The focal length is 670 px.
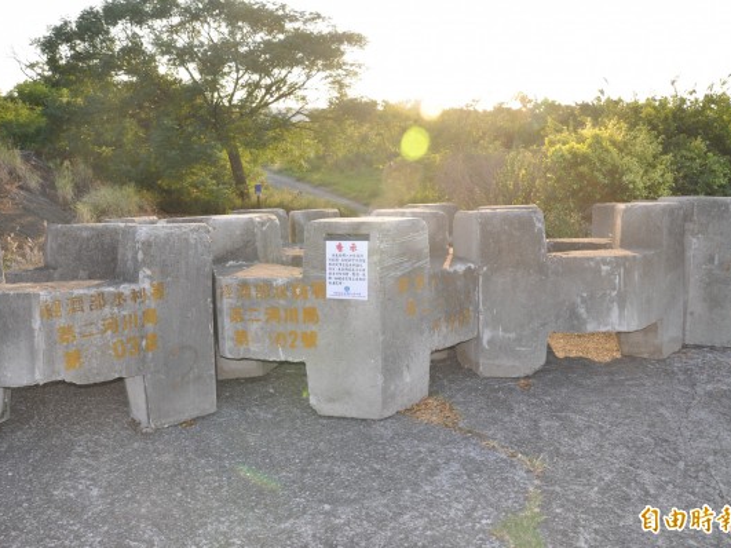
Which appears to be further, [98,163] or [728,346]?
[98,163]

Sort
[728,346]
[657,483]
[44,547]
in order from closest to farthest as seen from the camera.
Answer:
[44,547]
[657,483]
[728,346]

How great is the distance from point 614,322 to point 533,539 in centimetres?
332

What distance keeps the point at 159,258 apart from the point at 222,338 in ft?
2.96

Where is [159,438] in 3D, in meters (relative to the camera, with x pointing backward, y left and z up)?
(-5.10, 1.58, -1.26)

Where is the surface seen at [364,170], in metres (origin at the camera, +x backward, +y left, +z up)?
(-37.91, 0.08, 5.88)

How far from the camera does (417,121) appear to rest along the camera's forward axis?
29.9 m

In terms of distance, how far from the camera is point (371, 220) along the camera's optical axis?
5213 mm

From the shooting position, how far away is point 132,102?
18.5 meters

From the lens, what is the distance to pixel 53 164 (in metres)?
16.4

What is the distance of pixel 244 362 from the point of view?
6630 mm

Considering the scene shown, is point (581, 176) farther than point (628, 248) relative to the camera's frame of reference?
Yes

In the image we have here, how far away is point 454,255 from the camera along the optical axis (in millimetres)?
6950

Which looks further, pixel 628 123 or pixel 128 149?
pixel 128 149

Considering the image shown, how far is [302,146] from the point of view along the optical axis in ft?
74.3

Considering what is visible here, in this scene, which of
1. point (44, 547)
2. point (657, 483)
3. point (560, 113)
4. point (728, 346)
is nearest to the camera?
point (44, 547)

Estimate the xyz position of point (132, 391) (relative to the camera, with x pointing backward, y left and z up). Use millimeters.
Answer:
(-5332, 1866, -944)

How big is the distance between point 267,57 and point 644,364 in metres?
15.8

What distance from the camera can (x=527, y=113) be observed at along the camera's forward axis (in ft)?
94.9

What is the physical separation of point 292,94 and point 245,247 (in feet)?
52.1

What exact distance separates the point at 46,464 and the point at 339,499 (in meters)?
2.16

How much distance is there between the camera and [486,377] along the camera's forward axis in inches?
257

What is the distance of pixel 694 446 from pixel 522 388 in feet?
5.23
